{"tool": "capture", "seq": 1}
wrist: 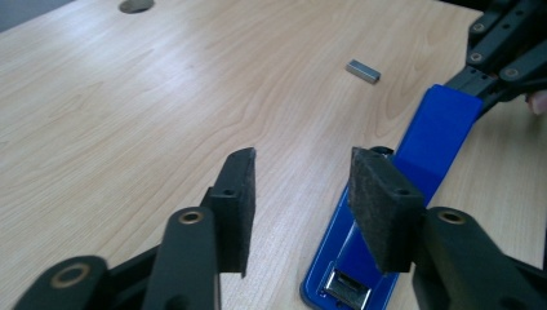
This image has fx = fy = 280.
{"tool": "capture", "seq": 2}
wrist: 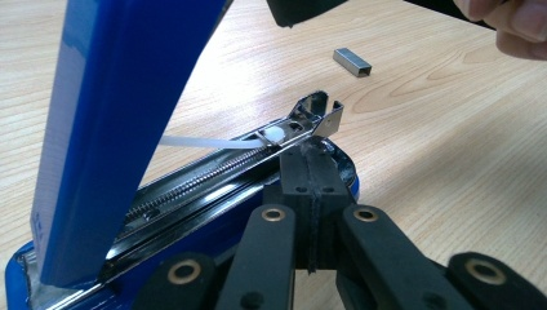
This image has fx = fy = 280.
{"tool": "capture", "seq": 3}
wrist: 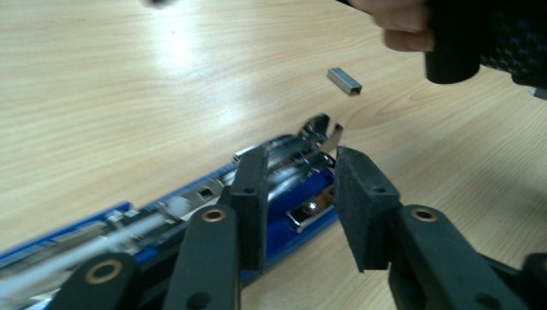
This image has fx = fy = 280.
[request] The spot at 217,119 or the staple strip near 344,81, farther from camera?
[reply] staple strip near 344,81
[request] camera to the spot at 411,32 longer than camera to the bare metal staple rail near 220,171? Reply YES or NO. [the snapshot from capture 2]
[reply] YES.
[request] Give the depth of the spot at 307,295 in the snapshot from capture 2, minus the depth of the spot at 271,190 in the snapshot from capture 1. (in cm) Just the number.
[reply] -12.2
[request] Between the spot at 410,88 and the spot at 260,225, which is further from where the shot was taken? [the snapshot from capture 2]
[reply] spot at 410,88
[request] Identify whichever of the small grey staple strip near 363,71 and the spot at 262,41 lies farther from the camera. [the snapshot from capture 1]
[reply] spot at 262,41
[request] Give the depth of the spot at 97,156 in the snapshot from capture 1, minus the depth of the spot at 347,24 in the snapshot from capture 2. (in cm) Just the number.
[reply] -6.3
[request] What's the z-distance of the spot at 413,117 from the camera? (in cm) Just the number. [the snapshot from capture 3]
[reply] 22.7
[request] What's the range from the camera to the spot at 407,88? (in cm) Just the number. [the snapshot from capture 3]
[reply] 26.5
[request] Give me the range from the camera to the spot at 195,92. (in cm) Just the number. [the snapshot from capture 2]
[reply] 19.3
